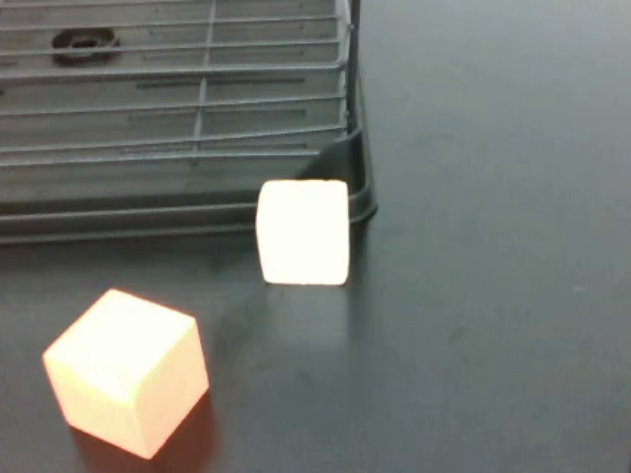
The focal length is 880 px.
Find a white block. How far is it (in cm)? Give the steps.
Position in the image: (302, 222)
Edges: (303, 180), (303, 283)
Apparent size = 283 − 180 = 103 px
True size ≈ 4.5 cm
Depth = focal length × true size / apparent size = 880 × 4.5 / 103 = 38.4 cm
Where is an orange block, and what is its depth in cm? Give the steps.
Position in the image: (128, 369)
Edges: (79, 428), (174, 311)
Apparent size = √((174 − 79)² + (428 − 311)²) = 151 px
True size ≈ 5.5 cm
Depth = focal length × true size / apparent size = 880 × 5.5 / 151 = 32.1 cm
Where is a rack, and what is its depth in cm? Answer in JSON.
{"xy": [102, 79], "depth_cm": 48.7}
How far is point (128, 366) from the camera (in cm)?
29.9
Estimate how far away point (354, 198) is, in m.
0.417
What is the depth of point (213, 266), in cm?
39.6
